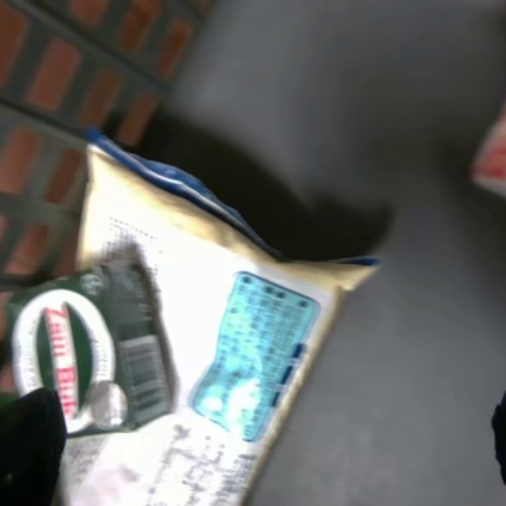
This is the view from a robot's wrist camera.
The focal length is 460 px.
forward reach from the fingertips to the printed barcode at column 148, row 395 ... 60 millimetres
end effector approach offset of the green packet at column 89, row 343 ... 69 millimetres
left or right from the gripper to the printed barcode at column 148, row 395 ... left
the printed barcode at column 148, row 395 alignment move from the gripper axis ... 47 millimetres left, 51 millimetres down
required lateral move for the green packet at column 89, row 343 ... left
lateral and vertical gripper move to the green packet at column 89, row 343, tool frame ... 70 millimetres left, 34 millimetres down
